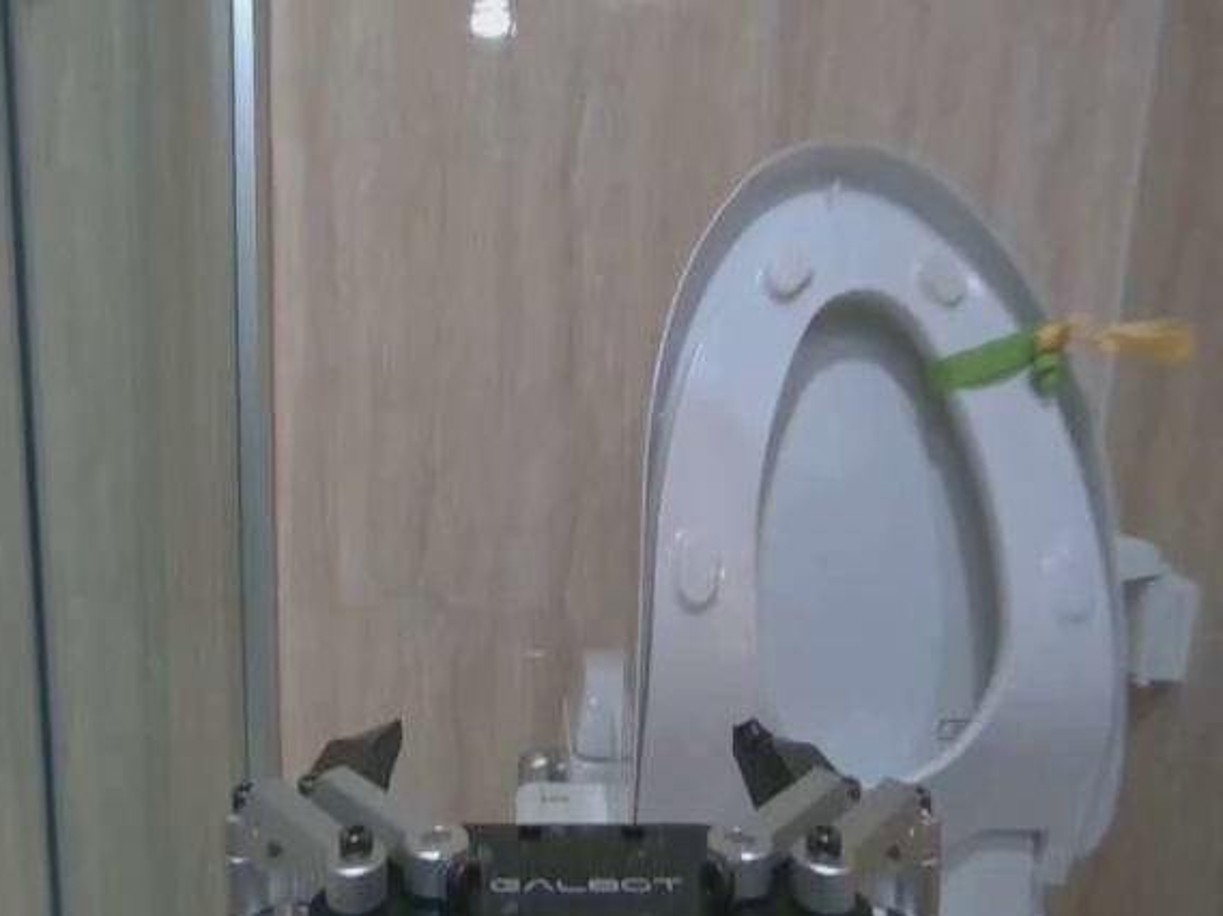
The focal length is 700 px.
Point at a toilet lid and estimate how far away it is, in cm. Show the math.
Location: (875, 549)
Edge pixels: (647, 489), (1107, 503)
Size in the image = √((1107 - 647)² + (503 - 489)²) = 460 px
Actual size ≈ 37.0 cm
Depth = focal length · actual size / size in the image = 700 · 37.0 / 460 = 56.3 cm
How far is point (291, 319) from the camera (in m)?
0.857
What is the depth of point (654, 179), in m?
0.844
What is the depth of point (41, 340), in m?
0.499
